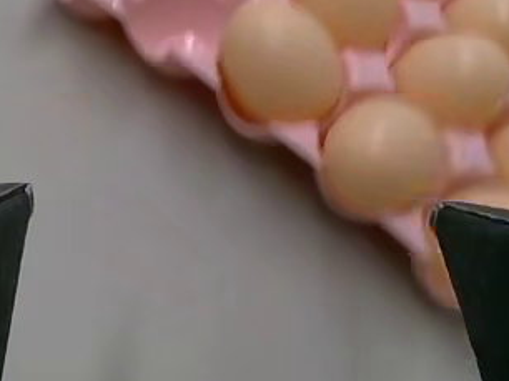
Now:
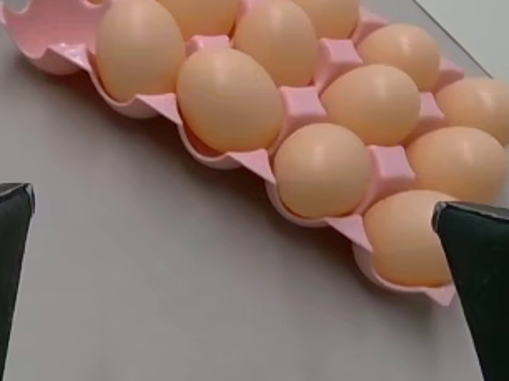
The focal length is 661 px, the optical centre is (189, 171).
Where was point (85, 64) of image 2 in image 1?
[119, 11]
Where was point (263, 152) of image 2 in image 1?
[313, 127]
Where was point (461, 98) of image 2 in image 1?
out of view
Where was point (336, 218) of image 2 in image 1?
[392, 214]
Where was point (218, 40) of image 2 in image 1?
out of view
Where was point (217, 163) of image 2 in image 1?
[257, 138]
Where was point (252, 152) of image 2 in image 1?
[300, 126]
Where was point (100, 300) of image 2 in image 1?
[108, 280]
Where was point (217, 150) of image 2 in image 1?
[260, 120]
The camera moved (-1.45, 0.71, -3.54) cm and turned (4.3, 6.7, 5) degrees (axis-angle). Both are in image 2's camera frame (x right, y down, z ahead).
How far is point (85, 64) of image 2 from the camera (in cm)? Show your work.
Same point in image 1: (119, 11)
Lens distortion: small
With the camera's turn undone = (119, 11) rotated by (-4.3, -6.7, -5) degrees = (29, 70)
Shift in x = 29 - 85 = -56 px
Pixels from centre = 29 - 189 = -160 px
Depth = (focal length * move right - pixels from centre * move ahead) / shift = (661 * (-1.45) - (-160) * (-3.54)) / (-56) = (-958.45 - 566.4) / (-56) = -1524.85 / (-56) = 27.2 cm
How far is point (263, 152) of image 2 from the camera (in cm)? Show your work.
Same point in image 1: (313, 127)
Lens distortion: small
With the camera's turn undone = (313, 127) rotated by (-4.3, -6.7, -5) degrees = (232, 170)
Shift in x = 232 - 263 = -31 px
Pixels from centre = 232 - 189 = 43 px
Depth = (focal length * move right - pixels from centre * move ahead) / shift = (661 * (-1.45) - 43 * (-3.54)) / (-31) = (-958.45 - (-152.22)) / (-31) = -806.23 / (-31) = 26.0 cm
